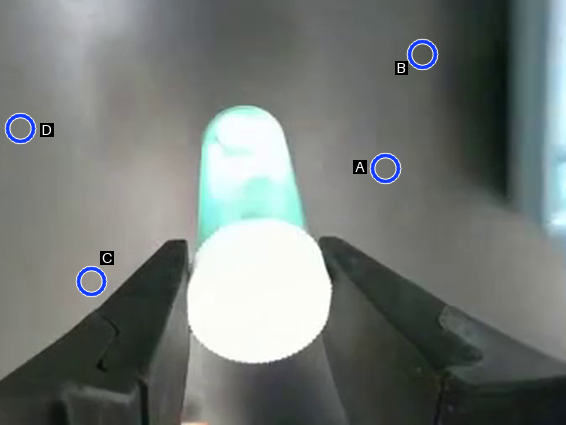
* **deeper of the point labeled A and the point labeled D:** The point labeled A.
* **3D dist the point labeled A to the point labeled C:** 16.3 cm.
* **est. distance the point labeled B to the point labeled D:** 19.6 cm.
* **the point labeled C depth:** 28.1 cm.
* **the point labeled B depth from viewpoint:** 26.9 cm.
